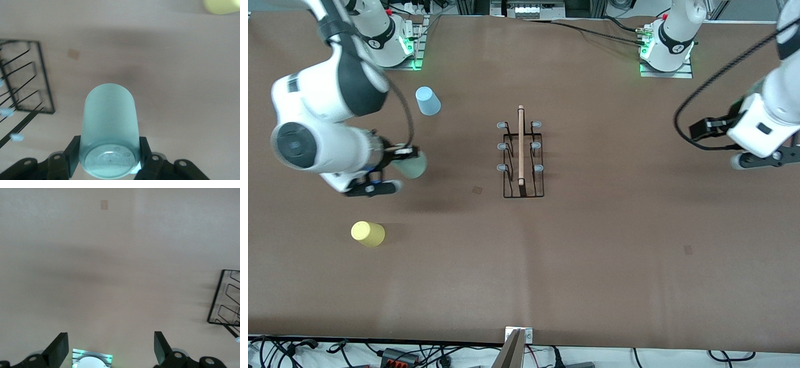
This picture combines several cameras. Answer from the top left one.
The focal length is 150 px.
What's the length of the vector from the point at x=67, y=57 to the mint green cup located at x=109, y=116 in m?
0.300 meters
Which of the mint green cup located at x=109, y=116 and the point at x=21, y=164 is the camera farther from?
The mint green cup located at x=109, y=116
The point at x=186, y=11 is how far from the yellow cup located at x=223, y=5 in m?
0.067 meters
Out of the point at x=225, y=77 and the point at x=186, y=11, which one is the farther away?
The point at x=225, y=77
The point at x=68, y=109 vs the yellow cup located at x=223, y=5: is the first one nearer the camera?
Nope
